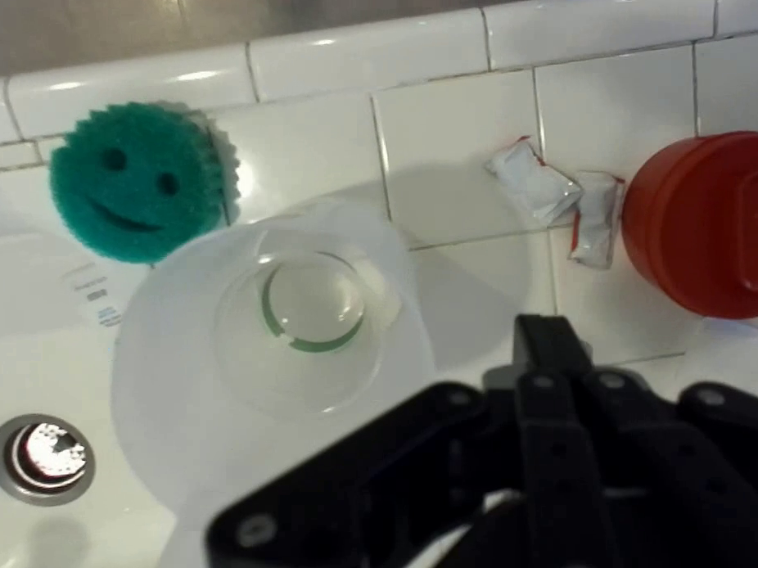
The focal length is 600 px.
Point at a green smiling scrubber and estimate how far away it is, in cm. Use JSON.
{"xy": [135, 167], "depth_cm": 36.5}
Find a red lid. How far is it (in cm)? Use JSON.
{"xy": [742, 208], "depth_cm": 36.5}
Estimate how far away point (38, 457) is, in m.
0.67
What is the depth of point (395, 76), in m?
0.40
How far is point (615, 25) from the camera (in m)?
0.40
